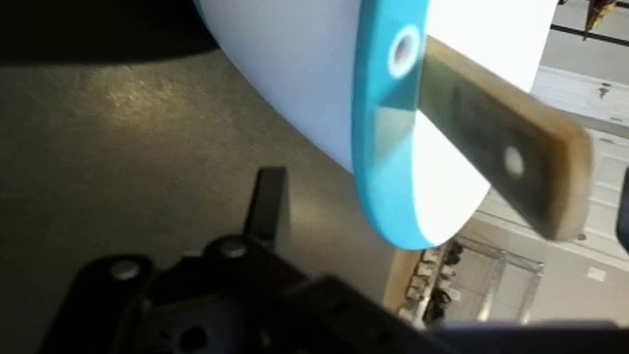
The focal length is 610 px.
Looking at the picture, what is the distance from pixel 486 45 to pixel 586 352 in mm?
344

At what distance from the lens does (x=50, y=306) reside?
1.006 feet

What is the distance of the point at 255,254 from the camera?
0.116 m

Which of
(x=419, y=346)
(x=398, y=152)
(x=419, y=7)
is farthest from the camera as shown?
(x=398, y=152)

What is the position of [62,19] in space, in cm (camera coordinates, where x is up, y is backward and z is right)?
(6.5, -25.5, -10.4)

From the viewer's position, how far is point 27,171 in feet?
0.876

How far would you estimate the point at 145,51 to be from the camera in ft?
0.991

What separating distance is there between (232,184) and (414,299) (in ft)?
14.747

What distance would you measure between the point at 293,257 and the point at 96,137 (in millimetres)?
277

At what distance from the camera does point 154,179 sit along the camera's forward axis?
342 millimetres

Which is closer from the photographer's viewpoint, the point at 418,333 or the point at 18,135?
the point at 418,333

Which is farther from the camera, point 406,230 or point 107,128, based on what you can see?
point 107,128

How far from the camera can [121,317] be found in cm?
9.9

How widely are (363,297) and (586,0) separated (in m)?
3.241

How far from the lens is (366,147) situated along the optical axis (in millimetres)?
176

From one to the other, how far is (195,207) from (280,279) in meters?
0.287

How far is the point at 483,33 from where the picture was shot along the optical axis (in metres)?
0.407

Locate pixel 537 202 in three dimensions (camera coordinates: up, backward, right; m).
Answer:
(-0.006, -0.131, 0.048)

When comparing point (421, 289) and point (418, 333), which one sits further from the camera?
point (421, 289)

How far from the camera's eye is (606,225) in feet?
14.225

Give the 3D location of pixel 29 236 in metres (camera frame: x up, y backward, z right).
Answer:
(-0.026, -0.280, -0.125)

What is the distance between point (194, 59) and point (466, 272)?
4651mm

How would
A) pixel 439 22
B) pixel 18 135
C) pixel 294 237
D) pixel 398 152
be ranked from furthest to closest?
pixel 294 237, pixel 439 22, pixel 18 135, pixel 398 152
